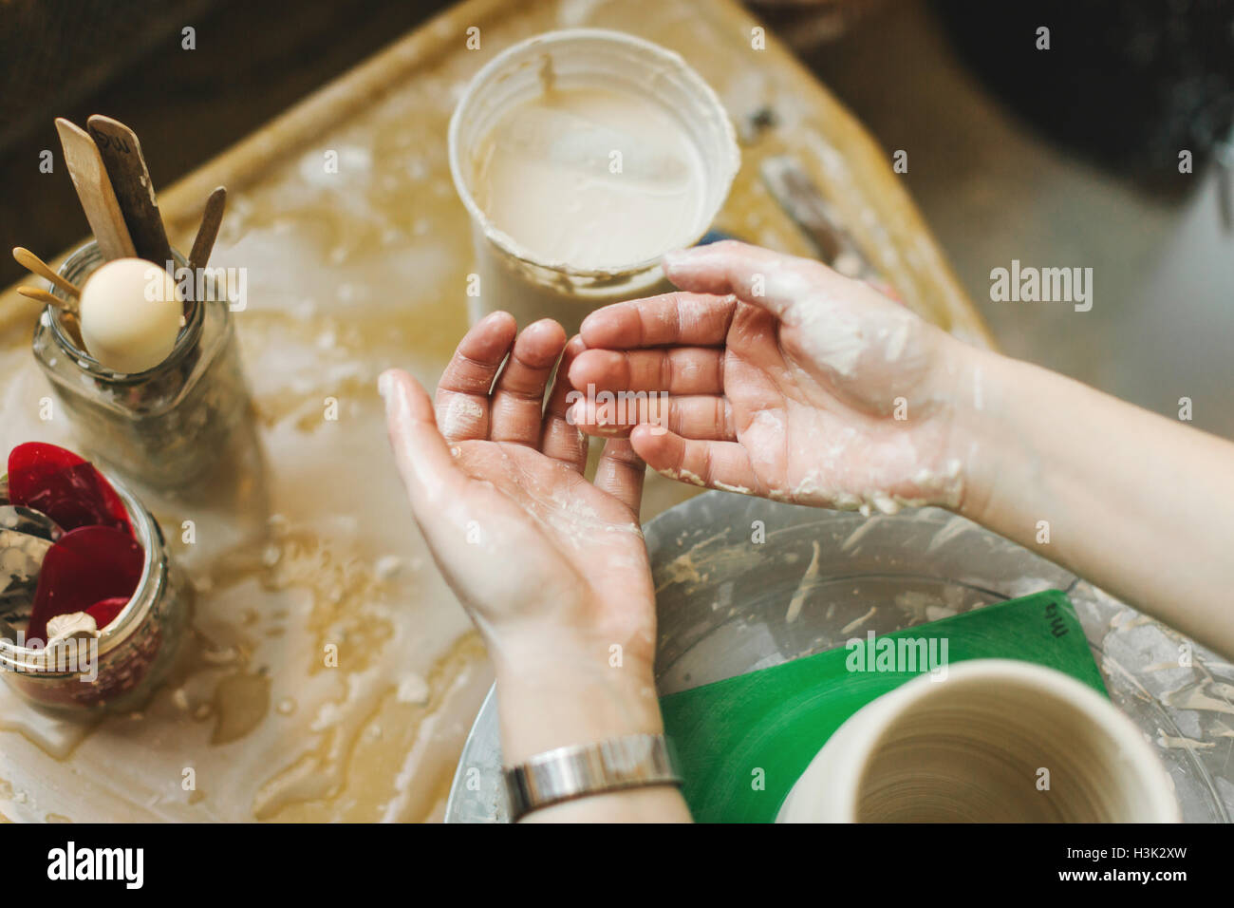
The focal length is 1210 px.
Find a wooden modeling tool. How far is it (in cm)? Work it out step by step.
Location: (132, 187)
Endpoints: (103, 116), (163, 264)
Span in the image = √((163 - 103)² + (264 - 116)²) = 160 px
Real span ≈ 6.7 cm
Depth = focal length × real span / span in the image = 1210 × 6.7 / 160 = 50.7 cm
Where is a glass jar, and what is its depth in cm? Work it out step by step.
Location: (149, 401)
Endpoints: (38, 321), (226, 440)
Span in the image = √((226 - 38)² + (440 - 321)²) = 222 px
Real span ≈ 10.3 cm
Depth = focal length × real span / span in the image = 1210 × 10.3 / 222 = 56.1 cm
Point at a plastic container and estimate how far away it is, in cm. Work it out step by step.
Location: (580, 70)
Endpoints: (514, 312), (640, 38)
Span in the image = √((640 - 514)² + (312 - 38)²) = 302 px
Real span ≈ 14.8 cm
Depth = focal length × real span / span in the image = 1210 × 14.8 / 302 = 59.3 cm
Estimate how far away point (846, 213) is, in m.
0.73
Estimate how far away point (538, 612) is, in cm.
51.4
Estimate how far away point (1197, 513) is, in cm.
52.4
